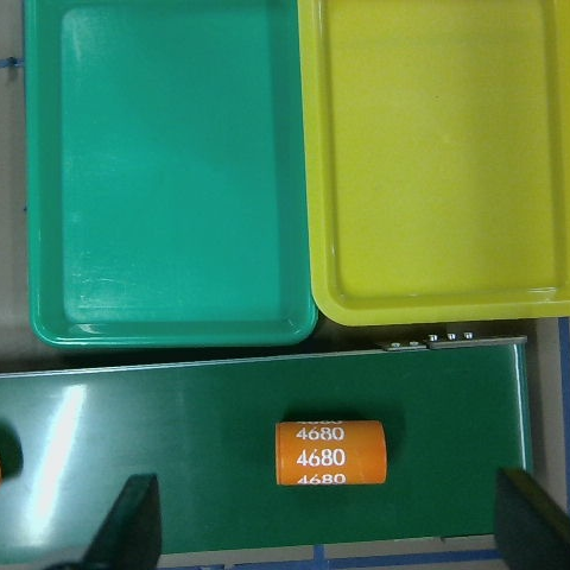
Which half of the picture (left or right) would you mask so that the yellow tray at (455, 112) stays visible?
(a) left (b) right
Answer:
a
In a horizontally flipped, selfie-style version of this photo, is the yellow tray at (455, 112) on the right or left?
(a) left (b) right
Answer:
a
